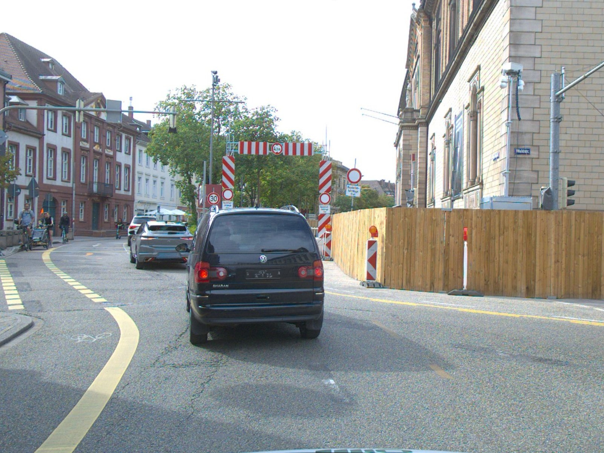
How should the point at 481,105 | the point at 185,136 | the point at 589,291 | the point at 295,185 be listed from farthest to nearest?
1. the point at 295,185
2. the point at 185,136
3. the point at 481,105
4. the point at 589,291

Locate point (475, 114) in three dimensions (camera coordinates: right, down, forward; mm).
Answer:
(7580, -4639, 26221)

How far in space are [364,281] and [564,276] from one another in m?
4.94

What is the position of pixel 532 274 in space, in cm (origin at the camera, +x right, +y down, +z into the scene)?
(550, 110, 1428)

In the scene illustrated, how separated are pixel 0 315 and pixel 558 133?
14880 mm

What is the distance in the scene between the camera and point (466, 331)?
29.6 ft

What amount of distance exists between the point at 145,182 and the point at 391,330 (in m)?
67.7

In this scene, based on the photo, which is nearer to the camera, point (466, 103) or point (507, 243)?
point (507, 243)

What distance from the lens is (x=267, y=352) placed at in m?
7.54

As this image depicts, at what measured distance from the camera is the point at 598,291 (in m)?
14.2

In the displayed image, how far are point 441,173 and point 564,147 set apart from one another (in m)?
18.3

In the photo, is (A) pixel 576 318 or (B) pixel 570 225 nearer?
(A) pixel 576 318

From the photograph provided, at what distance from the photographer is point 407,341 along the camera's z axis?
8.17 m

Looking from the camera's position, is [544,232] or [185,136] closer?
[544,232]

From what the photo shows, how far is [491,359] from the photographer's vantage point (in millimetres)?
7242

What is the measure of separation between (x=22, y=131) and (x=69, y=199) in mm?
9560

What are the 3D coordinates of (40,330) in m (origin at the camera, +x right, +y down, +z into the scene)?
(-3.98, 1.51, 9.51)

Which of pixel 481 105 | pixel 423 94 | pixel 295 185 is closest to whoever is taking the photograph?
pixel 481 105

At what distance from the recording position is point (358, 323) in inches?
376

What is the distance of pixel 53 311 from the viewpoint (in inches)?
444

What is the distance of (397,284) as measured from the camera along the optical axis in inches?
609

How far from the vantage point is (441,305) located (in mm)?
11860

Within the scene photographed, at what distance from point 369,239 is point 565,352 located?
8467mm
